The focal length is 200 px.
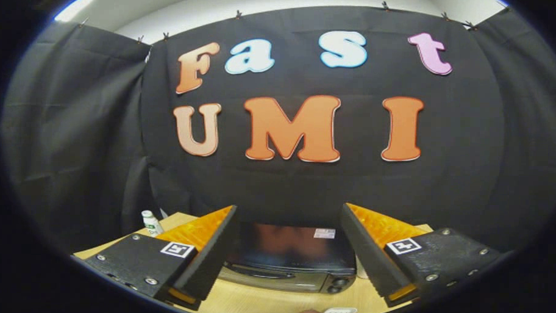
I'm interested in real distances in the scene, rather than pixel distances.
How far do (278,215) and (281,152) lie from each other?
0.325 metres

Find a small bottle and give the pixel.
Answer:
(152, 221)

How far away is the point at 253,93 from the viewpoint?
0.831m

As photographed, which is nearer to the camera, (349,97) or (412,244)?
(412,244)

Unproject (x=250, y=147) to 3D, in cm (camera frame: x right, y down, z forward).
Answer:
(-11.7, -4.1, 85.6)

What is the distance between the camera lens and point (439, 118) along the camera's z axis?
62.9cm

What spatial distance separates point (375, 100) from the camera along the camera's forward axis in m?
0.697

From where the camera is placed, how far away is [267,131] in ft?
2.716

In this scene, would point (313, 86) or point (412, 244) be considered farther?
point (313, 86)

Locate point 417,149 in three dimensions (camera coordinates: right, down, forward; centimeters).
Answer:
(56.1, -1.8, 66.7)

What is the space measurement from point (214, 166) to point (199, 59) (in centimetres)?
66.9

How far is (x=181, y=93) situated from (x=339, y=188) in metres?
0.966

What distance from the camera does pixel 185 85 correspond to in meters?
0.947

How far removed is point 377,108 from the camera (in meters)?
0.698

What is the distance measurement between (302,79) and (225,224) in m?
0.778

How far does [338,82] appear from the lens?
2.386ft

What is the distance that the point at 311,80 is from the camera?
75.4 cm

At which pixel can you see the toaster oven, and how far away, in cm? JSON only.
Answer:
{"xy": [290, 260], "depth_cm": 44.4}
